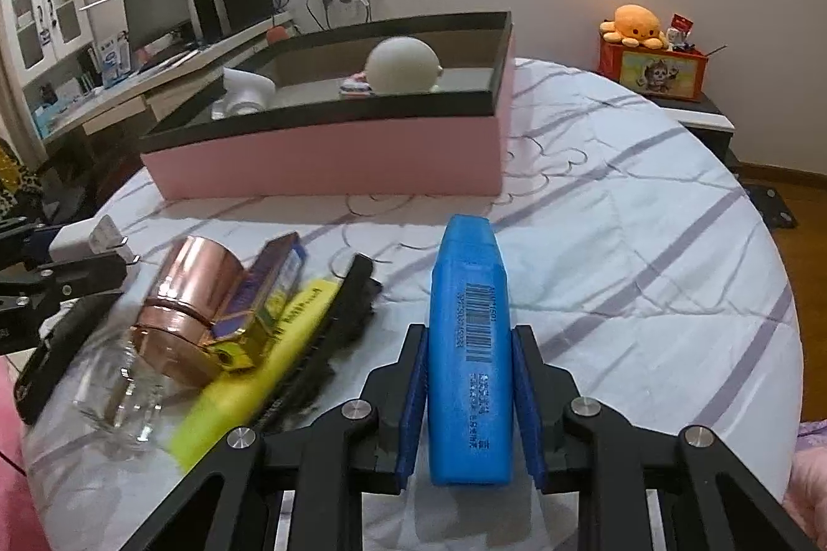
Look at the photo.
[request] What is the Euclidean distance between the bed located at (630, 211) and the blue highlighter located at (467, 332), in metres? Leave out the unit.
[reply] 0.121
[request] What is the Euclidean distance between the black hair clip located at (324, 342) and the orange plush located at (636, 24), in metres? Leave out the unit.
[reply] 1.155
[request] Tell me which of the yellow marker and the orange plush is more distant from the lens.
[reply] orange plush
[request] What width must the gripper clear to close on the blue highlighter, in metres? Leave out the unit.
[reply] 0.024
